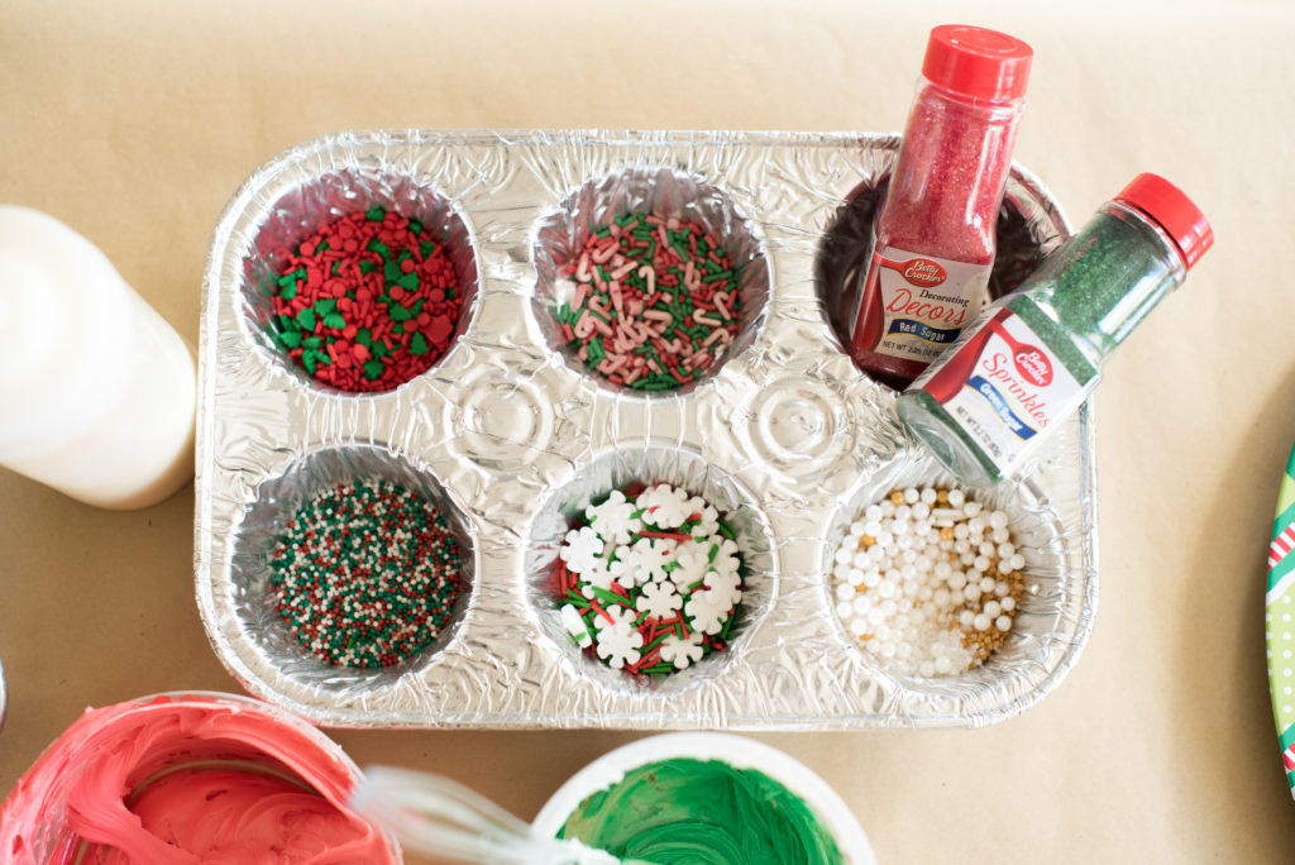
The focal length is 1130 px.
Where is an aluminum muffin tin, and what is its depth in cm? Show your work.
Pixel: (610, 435)
Edge pixels: (202, 371), (1089, 512)
Apparent size = √((1089 − 202)² + (512 − 371)²) = 898 px
True size ≈ 27.7 cm
Distance = focal length × true size / apparent size = 1130 × 27.7 / 898 = 34.9 cm
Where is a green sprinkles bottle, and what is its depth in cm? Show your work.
Pixel: (1054, 334)
Edge pixels: (936, 455), (1185, 197)
Apparent size = √((1185 − 936)² + (455 − 197)²) = 359 px
True size ≈ 9.9 cm
Distance = focal length × true size / apparent size = 1130 × 9.9 / 359 = 31.2 cm
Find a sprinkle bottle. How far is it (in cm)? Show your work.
Pixel: (941, 204)
Edge pixels: (890, 385), (990, 30)
Apparent size = √((990 − 890)² + (385 − 30)²) = 369 px
True size ≈ 10.5 cm
Distance = focal length × true size / apparent size = 1130 × 10.5 / 369 = 32.2 cm
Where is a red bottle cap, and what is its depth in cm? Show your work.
Pixel: (978, 62)
Edge pixels: (926, 51), (1028, 72)
Apparent size = √((1028 − 926)² + (72 − 51)²) = 104 px
True size ≈ 2.8 cm
Distance = focal length × true size / apparent size = 1130 × 2.8 / 104 = 30.4 cm
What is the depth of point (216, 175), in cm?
39.6
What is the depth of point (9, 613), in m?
0.370
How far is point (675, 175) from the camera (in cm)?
35.8
